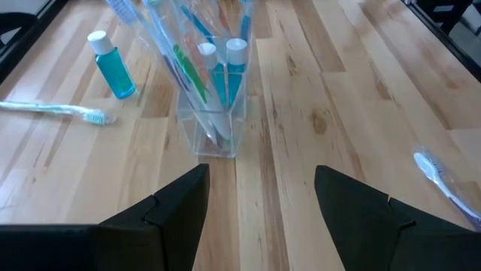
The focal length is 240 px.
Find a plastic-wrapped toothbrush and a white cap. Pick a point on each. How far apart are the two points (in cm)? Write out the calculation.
Plastic-wrapped toothbrush: at (92, 116), depth ≈ 31.7 cm
White cap: at (99, 41), depth ≈ 28.8 cm
Offset in the image plane ≈ 9.1 cm
Depth offset = 31.7 − 28.8 = 2.9 cm
Total distance = √(offset in the image plane² + depth offset²) = √(9.1² + 2.9²) = 9.6 cm
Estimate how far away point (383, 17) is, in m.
0.47
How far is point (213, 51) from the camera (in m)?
0.26
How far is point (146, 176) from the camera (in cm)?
27.7
